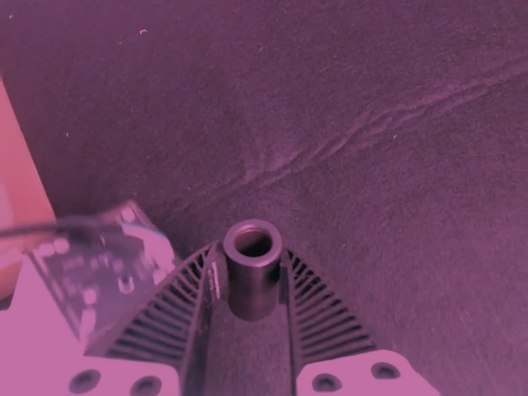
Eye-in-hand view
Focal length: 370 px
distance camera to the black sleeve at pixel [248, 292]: 13 cm.
